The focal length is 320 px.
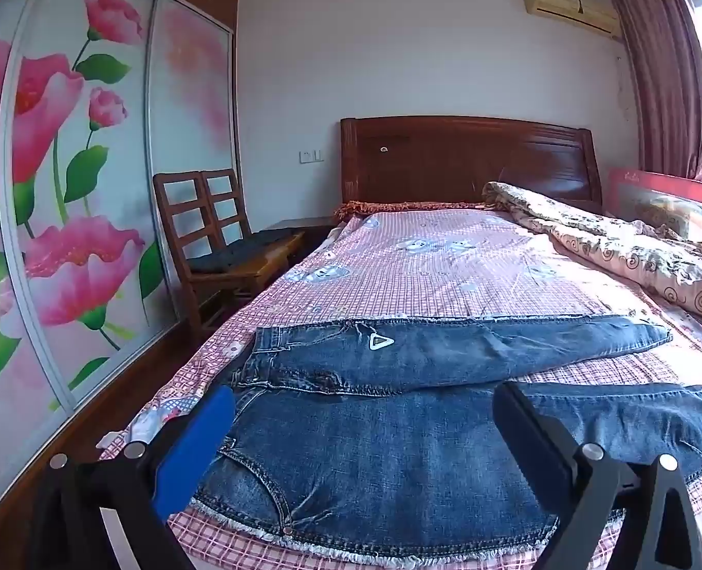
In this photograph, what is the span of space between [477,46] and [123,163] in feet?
7.18

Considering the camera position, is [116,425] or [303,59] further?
[303,59]

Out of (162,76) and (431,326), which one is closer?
(431,326)

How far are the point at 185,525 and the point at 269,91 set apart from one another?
232.8 centimetres

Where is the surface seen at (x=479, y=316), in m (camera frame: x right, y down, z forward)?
(0.235, 0.056, 0.545)

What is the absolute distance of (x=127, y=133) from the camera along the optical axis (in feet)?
3.43

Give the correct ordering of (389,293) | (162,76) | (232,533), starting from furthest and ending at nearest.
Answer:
(162,76) > (389,293) > (232,533)

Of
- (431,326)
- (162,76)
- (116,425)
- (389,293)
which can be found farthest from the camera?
(162,76)

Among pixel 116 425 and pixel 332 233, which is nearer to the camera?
pixel 116 425

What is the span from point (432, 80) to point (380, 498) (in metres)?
2.17

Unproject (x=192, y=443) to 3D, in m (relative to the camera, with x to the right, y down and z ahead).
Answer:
(-0.046, 0.044, 0.074)

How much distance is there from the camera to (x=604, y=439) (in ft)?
0.74

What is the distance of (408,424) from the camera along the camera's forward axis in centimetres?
30.6

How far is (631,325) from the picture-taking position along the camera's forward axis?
15.37 inches

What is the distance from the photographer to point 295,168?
6.616 feet

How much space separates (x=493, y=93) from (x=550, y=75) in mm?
514

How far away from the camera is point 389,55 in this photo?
5.506 ft

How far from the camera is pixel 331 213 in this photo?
6.814ft

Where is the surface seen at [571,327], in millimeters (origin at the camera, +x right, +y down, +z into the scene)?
(368, 68, 434)

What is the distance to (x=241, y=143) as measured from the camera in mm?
2006

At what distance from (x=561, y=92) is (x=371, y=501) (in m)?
2.49

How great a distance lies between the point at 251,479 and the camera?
0.786 ft

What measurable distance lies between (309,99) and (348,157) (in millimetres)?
531
